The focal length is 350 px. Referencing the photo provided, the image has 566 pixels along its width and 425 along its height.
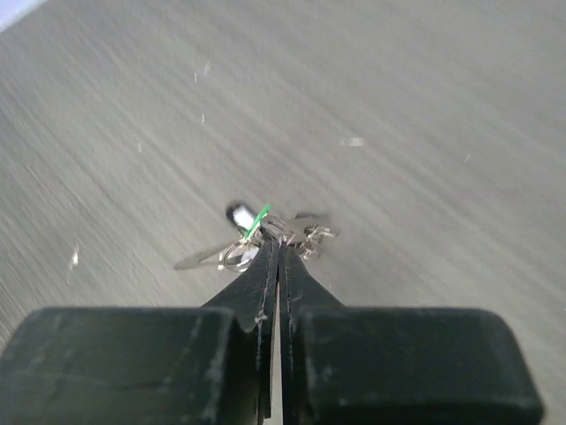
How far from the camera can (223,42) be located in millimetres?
406

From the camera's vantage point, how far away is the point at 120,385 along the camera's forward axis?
0.099 feet

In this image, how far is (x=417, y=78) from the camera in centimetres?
37.3

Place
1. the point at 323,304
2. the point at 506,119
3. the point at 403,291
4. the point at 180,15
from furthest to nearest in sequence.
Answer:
the point at 180,15 > the point at 506,119 > the point at 403,291 > the point at 323,304

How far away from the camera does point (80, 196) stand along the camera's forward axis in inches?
13.74

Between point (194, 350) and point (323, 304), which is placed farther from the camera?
point (323, 304)

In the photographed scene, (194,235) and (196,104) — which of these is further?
(196,104)

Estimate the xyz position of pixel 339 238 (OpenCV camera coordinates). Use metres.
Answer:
(0.050, 0.024, 0.320)

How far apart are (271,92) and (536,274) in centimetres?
30.8

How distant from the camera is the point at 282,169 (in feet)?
1.136

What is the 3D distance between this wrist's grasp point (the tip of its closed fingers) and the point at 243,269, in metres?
0.172

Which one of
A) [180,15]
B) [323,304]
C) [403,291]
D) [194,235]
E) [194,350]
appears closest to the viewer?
[194,350]

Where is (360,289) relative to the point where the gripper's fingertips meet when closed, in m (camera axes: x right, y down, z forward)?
(0.069, 0.049, 0.154)

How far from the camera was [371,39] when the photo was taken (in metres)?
0.395

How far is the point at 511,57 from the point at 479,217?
19.4 cm

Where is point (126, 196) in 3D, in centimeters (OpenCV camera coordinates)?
(-15.8, -1.6, 34.6)

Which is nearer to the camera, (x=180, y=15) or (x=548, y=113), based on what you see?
(x=548, y=113)

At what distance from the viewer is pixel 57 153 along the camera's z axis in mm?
367

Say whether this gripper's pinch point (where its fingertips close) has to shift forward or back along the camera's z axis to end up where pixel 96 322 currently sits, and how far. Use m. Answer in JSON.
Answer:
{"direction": "back", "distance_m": 0.116}

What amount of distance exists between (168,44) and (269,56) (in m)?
0.124

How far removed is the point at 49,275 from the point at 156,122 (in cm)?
18.4

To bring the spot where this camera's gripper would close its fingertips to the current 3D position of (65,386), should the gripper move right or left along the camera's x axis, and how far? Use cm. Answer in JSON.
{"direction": "left", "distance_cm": 1.7}

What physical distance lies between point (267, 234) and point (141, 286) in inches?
4.92

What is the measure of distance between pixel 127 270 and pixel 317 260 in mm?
176

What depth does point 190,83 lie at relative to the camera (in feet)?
1.273

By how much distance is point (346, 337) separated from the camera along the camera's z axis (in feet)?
0.108

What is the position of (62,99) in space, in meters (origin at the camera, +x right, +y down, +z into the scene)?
(-0.253, -0.128, 0.391)
